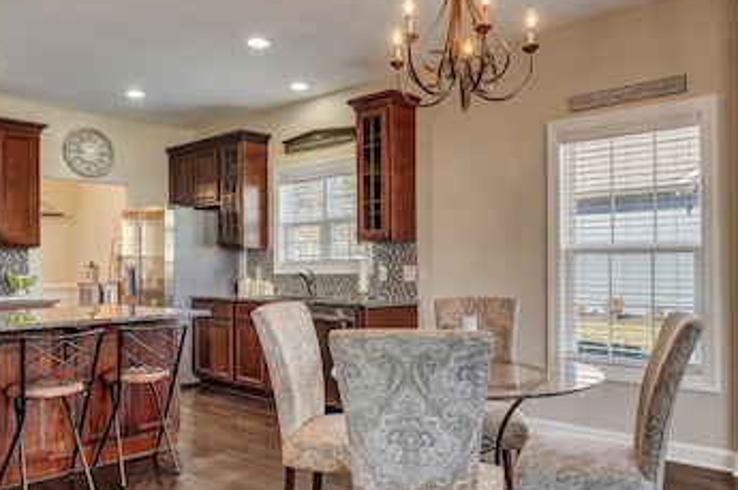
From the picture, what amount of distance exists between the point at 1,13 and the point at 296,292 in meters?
3.48

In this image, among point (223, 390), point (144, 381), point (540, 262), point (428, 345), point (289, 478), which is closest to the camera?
point (428, 345)

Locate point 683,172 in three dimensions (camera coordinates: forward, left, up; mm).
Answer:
(3991, -2027, 462)

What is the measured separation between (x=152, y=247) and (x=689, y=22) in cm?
541

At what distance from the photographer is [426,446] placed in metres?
1.80

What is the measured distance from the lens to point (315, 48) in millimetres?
5000

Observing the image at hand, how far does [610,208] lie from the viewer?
169 inches

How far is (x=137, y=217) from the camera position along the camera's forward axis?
701cm

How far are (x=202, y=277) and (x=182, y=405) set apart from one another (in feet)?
5.27

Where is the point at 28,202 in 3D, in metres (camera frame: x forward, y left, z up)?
(6.29, 3.35, 0.41)

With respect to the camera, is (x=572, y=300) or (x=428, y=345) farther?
(x=572, y=300)

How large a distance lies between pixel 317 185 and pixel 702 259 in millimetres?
3798

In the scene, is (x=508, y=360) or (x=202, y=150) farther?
(x=202, y=150)

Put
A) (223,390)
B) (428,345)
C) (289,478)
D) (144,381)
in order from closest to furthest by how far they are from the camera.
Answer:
1. (428,345)
2. (289,478)
3. (144,381)
4. (223,390)

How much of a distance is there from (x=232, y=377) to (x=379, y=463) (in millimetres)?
4597

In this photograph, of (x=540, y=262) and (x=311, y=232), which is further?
(x=311, y=232)

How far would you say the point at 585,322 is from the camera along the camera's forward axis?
14.4ft

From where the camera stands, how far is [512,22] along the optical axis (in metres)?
4.48

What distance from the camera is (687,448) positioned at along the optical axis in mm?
3883

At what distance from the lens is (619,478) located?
217 centimetres

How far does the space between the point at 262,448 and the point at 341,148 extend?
3074 millimetres

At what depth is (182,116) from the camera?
730 cm

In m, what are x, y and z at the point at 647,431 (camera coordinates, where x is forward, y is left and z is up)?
(2.18, -1.00, -0.67)
